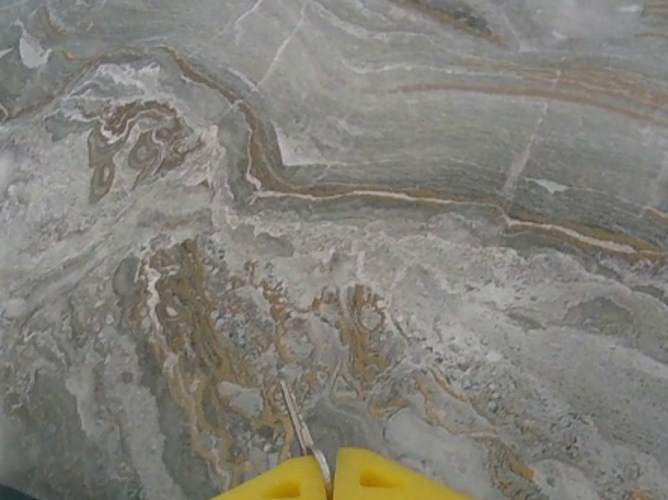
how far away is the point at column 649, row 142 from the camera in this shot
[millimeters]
roughly 178 millimeters

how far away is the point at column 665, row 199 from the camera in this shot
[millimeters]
roughly 170 millimeters

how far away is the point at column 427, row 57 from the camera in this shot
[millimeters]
roughly 215 millimeters

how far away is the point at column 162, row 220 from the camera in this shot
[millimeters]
roughly 215 millimeters

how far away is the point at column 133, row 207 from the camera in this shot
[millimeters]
roughly 221 millimeters

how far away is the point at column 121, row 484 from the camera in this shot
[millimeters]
roughly 175 millimeters

